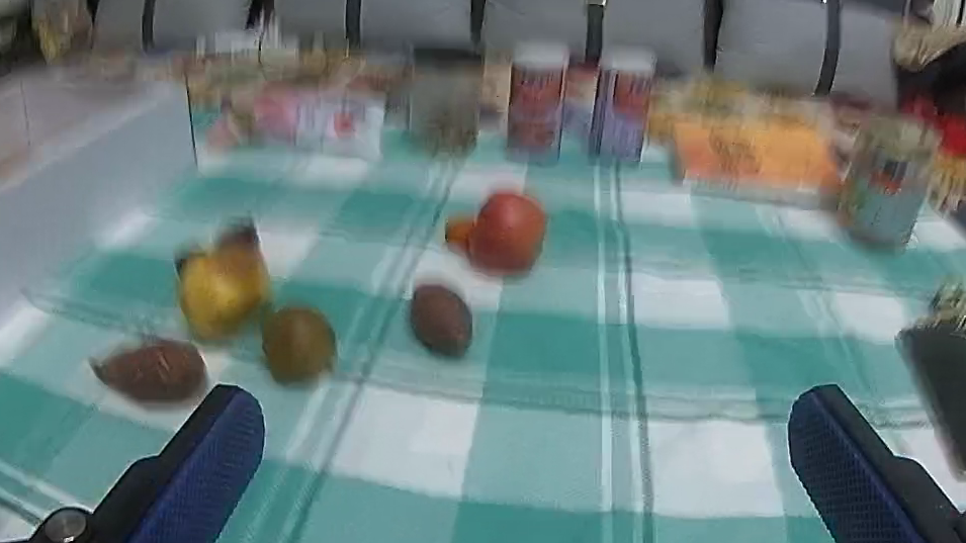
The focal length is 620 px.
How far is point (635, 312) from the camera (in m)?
0.467
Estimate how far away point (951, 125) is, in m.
1.159
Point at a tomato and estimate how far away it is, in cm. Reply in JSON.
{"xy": [511, 231], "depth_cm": 47.9}
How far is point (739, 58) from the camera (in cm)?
145.7
